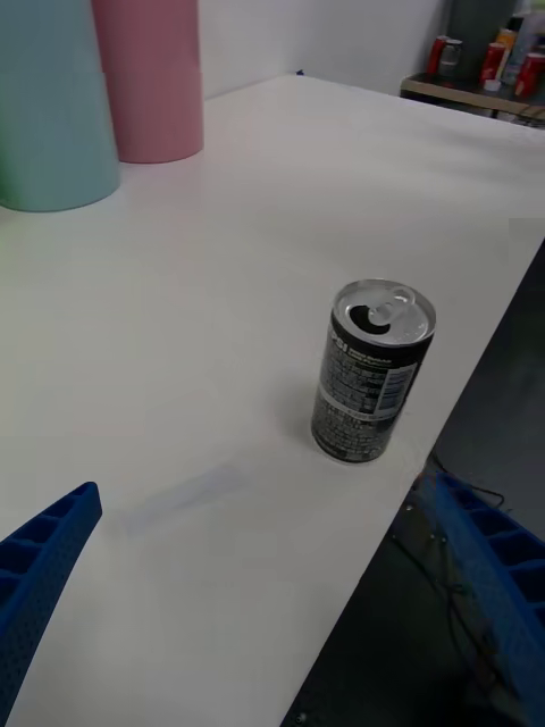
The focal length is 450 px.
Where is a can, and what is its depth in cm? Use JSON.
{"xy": [375, 344], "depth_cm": 20.9}
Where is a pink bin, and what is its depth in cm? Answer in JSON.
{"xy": [152, 64], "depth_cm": 51.4}
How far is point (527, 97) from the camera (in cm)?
138.5
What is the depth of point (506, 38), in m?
1.382
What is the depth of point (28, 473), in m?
0.267
